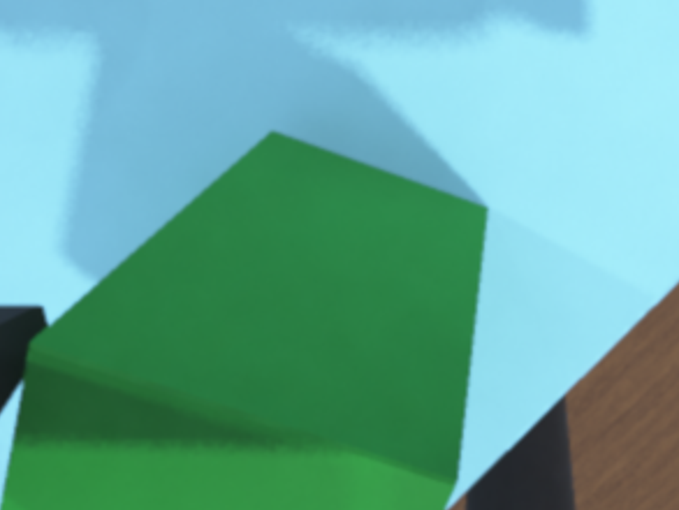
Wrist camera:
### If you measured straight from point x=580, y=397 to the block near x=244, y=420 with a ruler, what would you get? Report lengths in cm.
107.2 centimetres

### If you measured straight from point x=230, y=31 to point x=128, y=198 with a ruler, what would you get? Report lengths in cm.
4.7 centimetres

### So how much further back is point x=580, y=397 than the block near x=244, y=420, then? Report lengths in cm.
98.3 centimetres

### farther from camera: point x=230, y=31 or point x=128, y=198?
Point x=128, y=198

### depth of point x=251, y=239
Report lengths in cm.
11.8 centimetres

